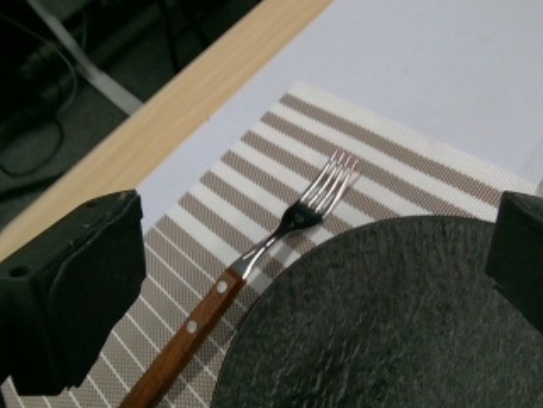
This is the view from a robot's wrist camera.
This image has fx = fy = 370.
Please tell me whether the fork near (299,216) or the surface at (277,84) is farther from the camera. Answer: Looks like the surface at (277,84).
What depth would a depth sensor at the camera report for the surface at (51,174)? A rough figure will do. Answer: Depth: 129 centimetres.
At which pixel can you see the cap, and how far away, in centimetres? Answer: I can't tell, because I don't see any cap.
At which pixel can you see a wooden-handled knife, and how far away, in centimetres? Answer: I don't see the wooden-handled knife anywhere in the frame.
Could you work out the distance between the surface at (175,102) and the surface at (106,284)? A rough figure will do. Answer: Around 30 centimetres.
